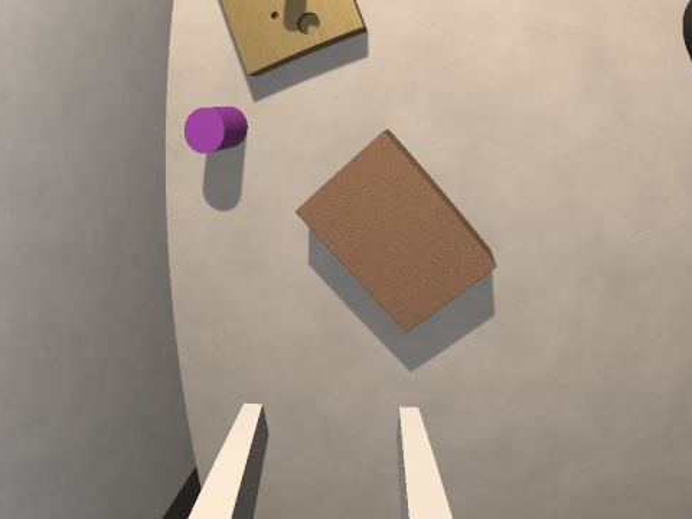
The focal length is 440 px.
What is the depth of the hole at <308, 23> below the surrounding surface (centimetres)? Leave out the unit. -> 1.0
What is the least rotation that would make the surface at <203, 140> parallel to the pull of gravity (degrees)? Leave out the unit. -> 90
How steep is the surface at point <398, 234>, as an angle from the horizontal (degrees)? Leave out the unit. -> 0
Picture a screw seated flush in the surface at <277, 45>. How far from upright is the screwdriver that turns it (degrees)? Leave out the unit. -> 0
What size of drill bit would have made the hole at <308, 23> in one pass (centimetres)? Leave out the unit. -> 1.9
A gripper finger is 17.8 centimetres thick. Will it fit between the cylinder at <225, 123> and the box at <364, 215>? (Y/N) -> N
